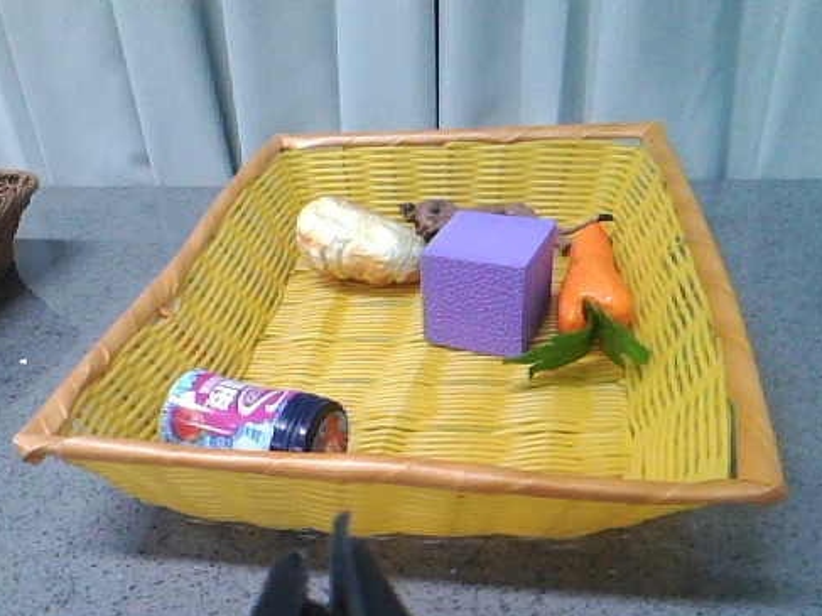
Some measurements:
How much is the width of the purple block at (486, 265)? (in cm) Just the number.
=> 8
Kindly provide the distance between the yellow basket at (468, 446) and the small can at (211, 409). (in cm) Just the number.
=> 13
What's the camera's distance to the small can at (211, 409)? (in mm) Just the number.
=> 373
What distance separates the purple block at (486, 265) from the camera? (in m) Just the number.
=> 0.45
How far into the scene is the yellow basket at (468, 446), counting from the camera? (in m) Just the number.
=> 0.41
